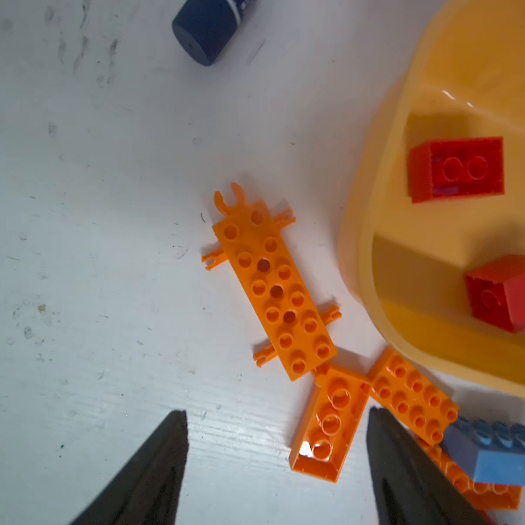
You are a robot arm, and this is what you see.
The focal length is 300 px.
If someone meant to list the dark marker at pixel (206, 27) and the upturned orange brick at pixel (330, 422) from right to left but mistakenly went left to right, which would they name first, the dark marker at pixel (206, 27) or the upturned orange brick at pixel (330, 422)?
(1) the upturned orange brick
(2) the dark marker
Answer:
2
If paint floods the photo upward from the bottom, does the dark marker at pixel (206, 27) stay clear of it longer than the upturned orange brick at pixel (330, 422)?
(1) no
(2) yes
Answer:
2
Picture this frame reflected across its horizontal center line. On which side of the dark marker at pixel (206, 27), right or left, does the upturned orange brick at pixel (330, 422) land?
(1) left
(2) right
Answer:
2
